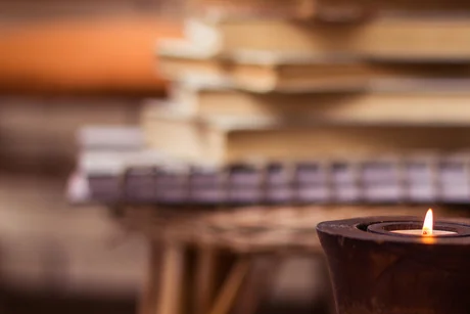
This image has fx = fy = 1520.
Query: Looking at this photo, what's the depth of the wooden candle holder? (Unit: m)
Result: Approximately 0.843 m
